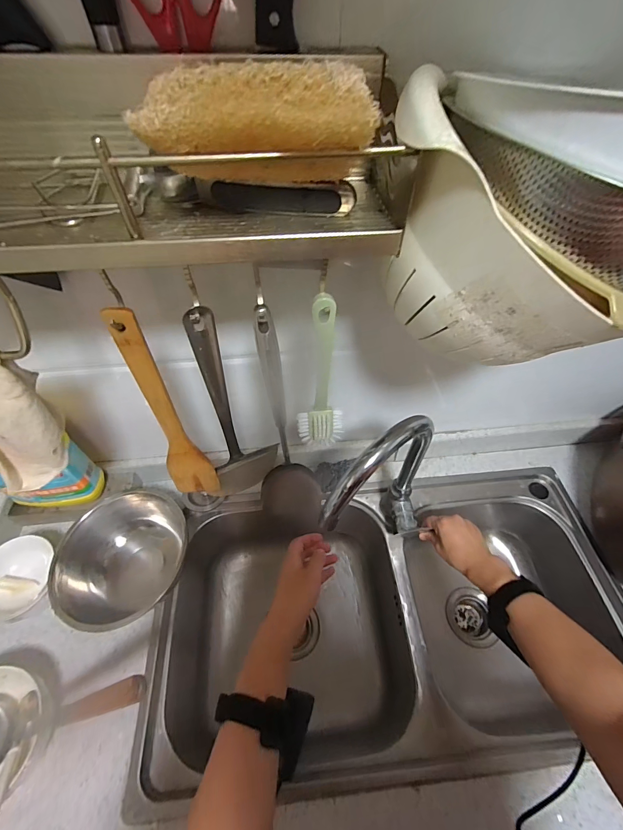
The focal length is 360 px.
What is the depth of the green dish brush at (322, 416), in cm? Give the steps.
Edge pixels: (320, 291), (320, 449)
Physical size across the view: about 17.2 cm
Size in the image = 449 - 291 = 158 px
Distance = focal length * physical size / size in the image = 360 * 17.2 / 158 = 39.2 cm
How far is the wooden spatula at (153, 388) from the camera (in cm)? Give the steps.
Edge pixels: (106, 308), (203, 493)
Physical size across the view: about 23.7 cm
Size in the image = sqrt((203 - 106)^2 + (493 - 308)^2) = 209 px
Distance = focal length * physical size / size in the image = 360 * 23.7 / 209 = 40.8 cm
